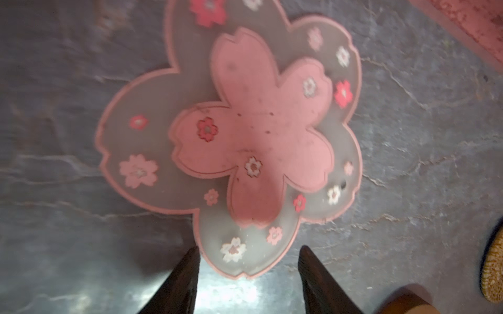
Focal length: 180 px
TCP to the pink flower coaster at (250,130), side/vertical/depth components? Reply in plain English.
0.00 m right, 0.06 m up and 0.03 m forward, relative to the hand.
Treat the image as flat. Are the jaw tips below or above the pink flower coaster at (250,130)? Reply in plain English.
The jaw tips appear below the pink flower coaster at (250,130) in the image.
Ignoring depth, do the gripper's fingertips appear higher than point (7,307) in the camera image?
Yes.
